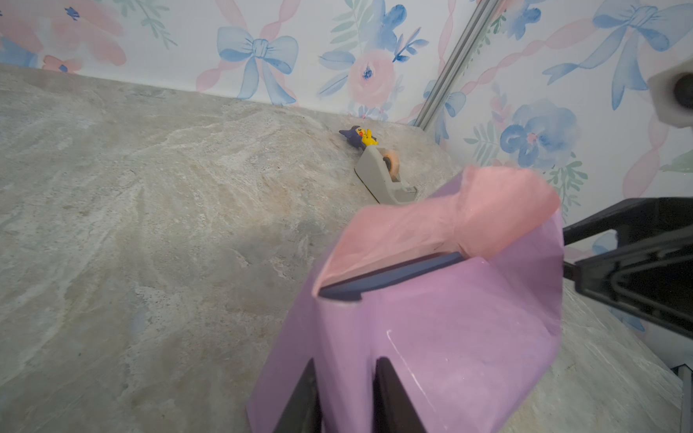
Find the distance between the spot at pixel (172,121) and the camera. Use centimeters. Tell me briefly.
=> From where the picture was taken, the spot at pixel (172,121) is about 37.3 centimeters away.
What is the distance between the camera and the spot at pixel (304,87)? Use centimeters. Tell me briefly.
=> The spot at pixel (304,87) has a depth from the camera of 57.7 centimeters.
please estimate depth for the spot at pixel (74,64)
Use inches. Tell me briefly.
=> From where the picture was taken, the spot at pixel (74,64) is about 15.0 inches away.
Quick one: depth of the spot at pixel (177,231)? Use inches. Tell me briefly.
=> The distance between the lens and the spot at pixel (177,231) is 10.4 inches.
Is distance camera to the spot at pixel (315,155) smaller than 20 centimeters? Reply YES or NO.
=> NO
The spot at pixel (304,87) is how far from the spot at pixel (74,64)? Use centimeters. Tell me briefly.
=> Between the spot at pixel (74,64) and the spot at pixel (304,87), the distance is 35.6 centimeters.
